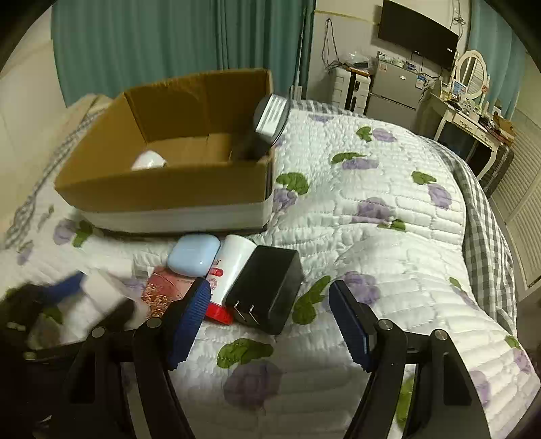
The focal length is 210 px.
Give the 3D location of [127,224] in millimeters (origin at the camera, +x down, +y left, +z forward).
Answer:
(-3, 143, 175)

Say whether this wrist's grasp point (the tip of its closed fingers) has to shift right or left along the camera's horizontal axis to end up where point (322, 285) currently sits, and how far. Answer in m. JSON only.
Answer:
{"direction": "right", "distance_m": 0.042}

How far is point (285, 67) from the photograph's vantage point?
1.579m

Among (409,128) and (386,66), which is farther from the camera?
(409,128)

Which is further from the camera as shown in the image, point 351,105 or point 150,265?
point 351,105

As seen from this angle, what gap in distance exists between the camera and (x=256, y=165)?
5.06 inches

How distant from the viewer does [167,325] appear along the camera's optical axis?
6.9cm

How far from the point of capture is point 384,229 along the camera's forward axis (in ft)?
0.616

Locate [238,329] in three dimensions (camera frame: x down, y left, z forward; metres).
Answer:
(0.088, 0.027, 0.162)

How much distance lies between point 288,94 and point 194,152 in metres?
1.954

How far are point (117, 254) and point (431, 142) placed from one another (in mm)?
582

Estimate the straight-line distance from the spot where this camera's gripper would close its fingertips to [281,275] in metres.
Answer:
0.028

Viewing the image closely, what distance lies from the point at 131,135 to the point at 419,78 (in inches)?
69.71

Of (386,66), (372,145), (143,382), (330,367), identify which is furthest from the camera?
(386,66)

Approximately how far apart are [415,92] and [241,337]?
181.1 centimetres

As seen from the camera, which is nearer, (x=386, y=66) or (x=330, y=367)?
(x=330, y=367)

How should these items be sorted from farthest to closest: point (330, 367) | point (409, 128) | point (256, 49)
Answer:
point (256, 49)
point (409, 128)
point (330, 367)

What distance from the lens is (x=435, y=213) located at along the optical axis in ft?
0.636

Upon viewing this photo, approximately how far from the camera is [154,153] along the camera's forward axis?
0.226 meters

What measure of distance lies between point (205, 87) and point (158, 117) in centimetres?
9.2

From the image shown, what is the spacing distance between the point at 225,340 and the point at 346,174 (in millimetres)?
215

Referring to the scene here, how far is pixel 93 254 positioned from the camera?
18.4 cm

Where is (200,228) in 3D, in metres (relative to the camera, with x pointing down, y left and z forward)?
(0.001, 0.066, 0.190)

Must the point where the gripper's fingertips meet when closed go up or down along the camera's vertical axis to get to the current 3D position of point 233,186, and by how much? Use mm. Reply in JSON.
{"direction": "up", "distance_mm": 65}

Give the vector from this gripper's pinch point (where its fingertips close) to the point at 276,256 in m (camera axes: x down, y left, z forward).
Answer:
(-0.012, -0.004, 0.042)

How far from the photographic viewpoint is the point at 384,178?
0.705 feet

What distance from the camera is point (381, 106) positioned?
1.232m
